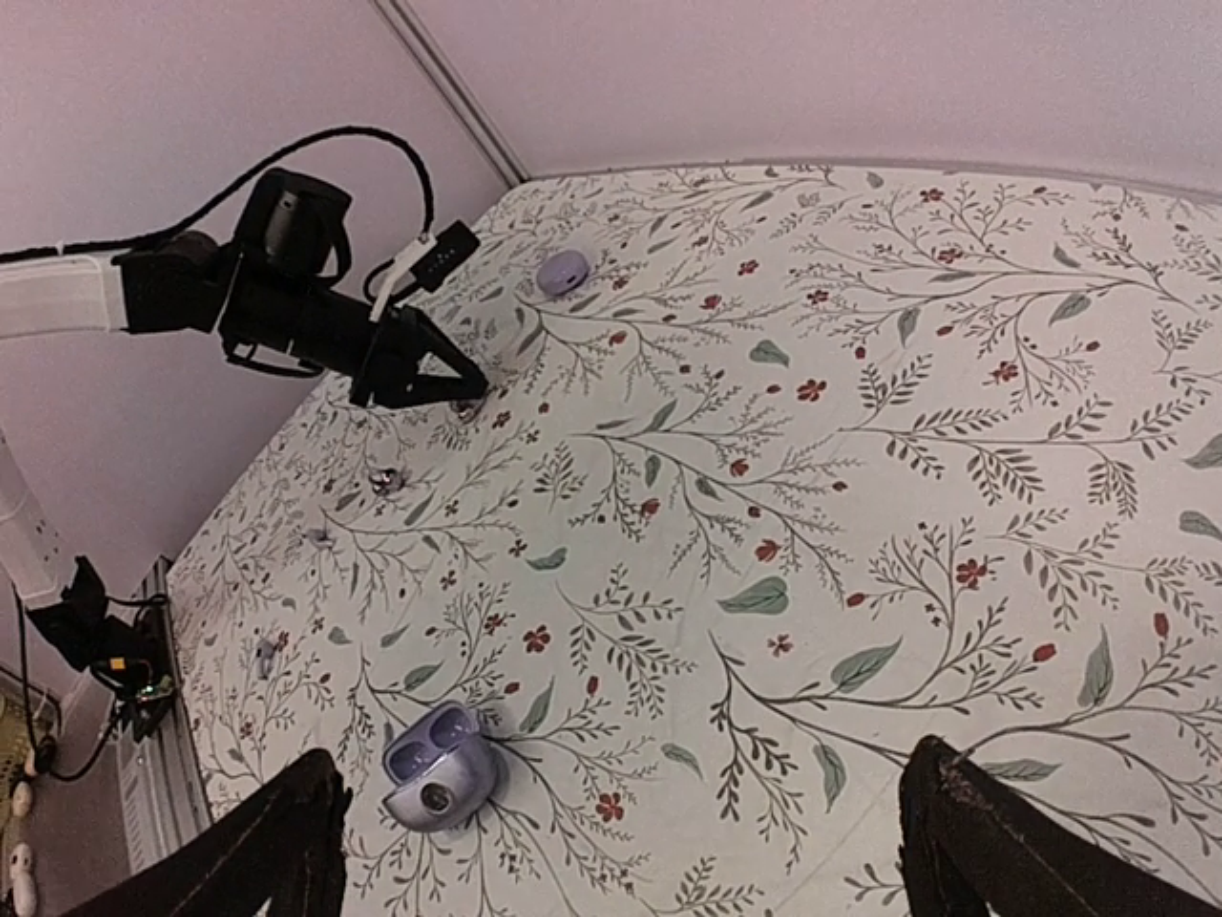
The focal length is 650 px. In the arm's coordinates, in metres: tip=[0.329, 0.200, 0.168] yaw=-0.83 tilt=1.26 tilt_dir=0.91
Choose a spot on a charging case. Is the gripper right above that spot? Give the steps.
Charging case: pixel (440, 765)
Going straight down, the gripper lands at: (829, 871)
Offset right in the image ≈ -0.163 m
Offset up in the image ≈ 0.062 m
Image right, in the arm's axes = (cos(yaw), sin(yaw)) = (cos(-0.83), sin(-0.83)) = (0.675, -0.738)
Image up, in the arm's axes = (-sin(yaw), cos(yaw)) = (0.738, 0.675)
Move = offset right × image right + offset up × image up = -0.163 × (0.675, -0.738) + 0.062 × (0.738, 0.675) = (-0.064, 0.162) m
New position = tip + move = (0.329, 0.200) + (-0.064, 0.162) = (0.265, 0.362) m
Length of the move = √((-0.064)² + 0.162²) = 0.174 m
Lined up (within 0.02 m)? 0.174 ≥ 0.02, so no
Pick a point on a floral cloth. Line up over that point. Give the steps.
Floral cloth: pixel (846, 478)
Going straight down, the gripper lands at: (829, 871)
Offset right in the image ≈ 0.042 m
Offset up in the image ≈ 0.173 m
Image right, in the arm's axes = (cos(yaw), sin(yaw)) = (cos(-0.83), sin(-0.83)) = (0.675, -0.738)
Image up, in the arm's axes = (-sin(yaw), cos(yaw)) = (0.738, 0.675)
Move = offset right × image right + offset up × image up = 0.042 × (0.675, -0.738) + 0.173 × (0.738, 0.675) = (0.156, 0.086) m
New position = tip + move = (0.329, 0.200) + (0.156, 0.086) = (0.485, 0.286) m
Length of the move = √(0.156² + 0.086²) = 0.178 m
Lined up before moving (within 0.02 m)? 0.178 ≥ 0.02, so no
